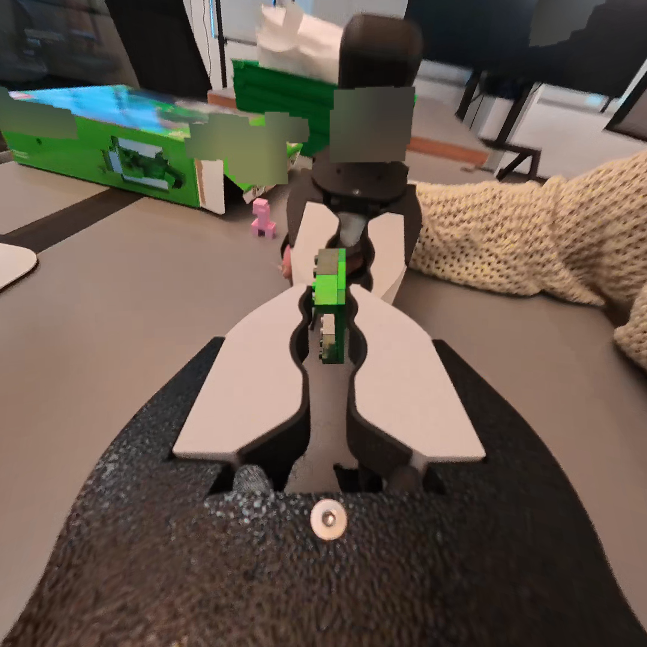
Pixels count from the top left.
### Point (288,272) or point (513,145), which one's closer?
Should be point (288,272).

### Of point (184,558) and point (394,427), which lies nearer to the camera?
That's point (184,558).

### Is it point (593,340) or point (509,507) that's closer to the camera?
Point (509,507) is closer to the camera.

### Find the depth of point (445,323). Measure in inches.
The camera is 11.1 inches from point (445,323).

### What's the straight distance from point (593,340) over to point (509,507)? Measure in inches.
Looks like 13.2 inches.

